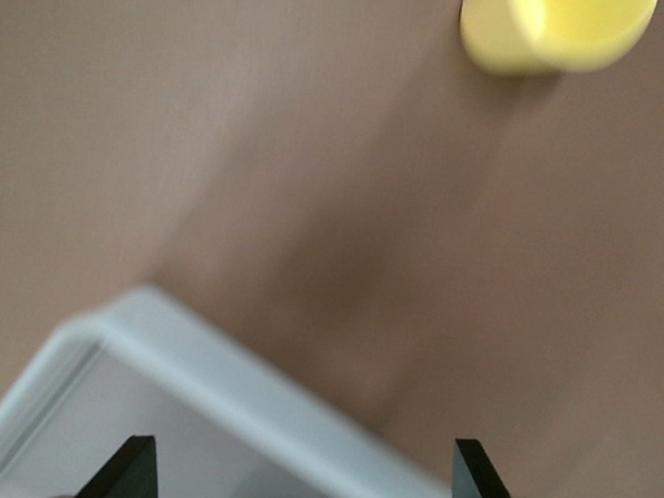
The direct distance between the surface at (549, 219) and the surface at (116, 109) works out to 27.0 cm.
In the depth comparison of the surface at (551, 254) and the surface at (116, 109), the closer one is the surface at (116, 109).
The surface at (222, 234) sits 29.7 cm from the camera.
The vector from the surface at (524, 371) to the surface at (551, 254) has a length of 8.3 cm.
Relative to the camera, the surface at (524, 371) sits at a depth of 34.4 cm.
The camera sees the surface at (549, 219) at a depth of 32.5 cm.
